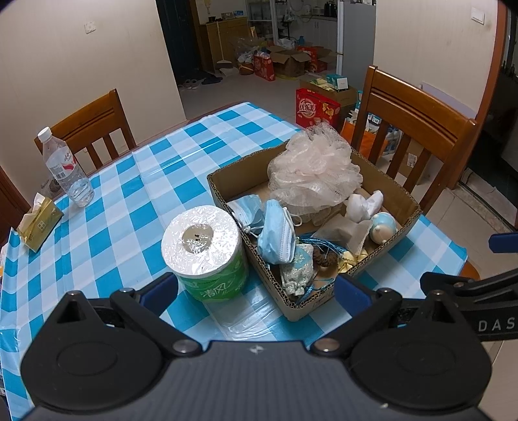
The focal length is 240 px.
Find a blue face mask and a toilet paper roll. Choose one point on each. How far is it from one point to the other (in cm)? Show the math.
Blue face mask: pixel (275, 240), depth ≈ 30.3 cm
Toilet paper roll: pixel (202, 246), depth ≈ 27.6 cm
Offset in the image plane ≈ 8.8 cm
Depth offset = 30.3 − 27.6 = 2.7 cm
Distance = √(offset in the image plane² + depth offset²) = √(8.8² + 2.7²) = 9.2 cm
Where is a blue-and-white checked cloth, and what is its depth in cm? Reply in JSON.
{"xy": [103, 247], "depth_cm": 41.3}
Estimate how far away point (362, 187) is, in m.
0.426
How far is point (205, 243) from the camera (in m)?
0.279
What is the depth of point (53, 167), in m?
0.386
